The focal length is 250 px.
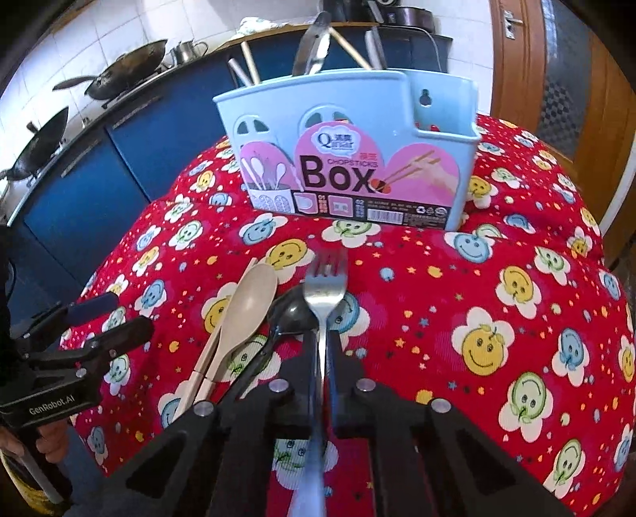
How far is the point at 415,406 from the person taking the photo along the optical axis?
2.68 inches

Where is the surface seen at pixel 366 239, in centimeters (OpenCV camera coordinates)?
(3.3, -2.6, 16.5)

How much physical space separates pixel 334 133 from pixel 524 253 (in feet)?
0.516

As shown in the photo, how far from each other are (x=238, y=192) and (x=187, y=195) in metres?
0.084

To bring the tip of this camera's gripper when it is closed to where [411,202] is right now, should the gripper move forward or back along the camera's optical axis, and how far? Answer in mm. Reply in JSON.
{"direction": "forward", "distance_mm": 27}

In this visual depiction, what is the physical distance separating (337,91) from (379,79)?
0.025m

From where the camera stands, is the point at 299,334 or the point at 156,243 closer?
the point at 299,334

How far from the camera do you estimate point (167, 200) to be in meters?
0.290

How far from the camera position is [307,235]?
177 millimetres

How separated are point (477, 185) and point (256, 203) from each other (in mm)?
207

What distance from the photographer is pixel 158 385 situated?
0.127 meters

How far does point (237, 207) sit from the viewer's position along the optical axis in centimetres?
22.2

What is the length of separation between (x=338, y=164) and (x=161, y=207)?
0.255 m

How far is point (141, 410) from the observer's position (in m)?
0.115

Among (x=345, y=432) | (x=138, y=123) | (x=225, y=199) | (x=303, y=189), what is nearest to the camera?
(x=345, y=432)

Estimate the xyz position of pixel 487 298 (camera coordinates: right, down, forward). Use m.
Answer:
(0.101, 0.013, 0.120)

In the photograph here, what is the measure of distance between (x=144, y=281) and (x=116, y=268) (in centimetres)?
7.9

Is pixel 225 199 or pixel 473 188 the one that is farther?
pixel 225 199

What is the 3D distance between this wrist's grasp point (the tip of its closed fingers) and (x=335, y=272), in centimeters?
4.1

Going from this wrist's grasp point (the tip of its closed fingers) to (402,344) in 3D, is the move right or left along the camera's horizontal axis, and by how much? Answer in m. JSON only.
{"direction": "right", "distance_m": 0.043}

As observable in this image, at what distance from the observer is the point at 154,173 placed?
52.9 centimetres

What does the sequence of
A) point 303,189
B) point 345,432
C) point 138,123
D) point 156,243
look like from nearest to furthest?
1. point 345,432
2. point 303,189
3. point 156,243
4. point 138,123

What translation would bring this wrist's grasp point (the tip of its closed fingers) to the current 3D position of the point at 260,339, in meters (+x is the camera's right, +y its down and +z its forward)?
(-0.034, 0.000, 0.006)

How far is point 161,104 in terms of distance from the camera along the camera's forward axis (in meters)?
0.416

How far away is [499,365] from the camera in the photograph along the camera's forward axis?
0.097 m

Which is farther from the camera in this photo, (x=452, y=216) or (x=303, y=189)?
(x=303, y=189)

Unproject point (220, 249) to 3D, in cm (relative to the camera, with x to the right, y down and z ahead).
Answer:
(-8.1, -2.2, 18.8)
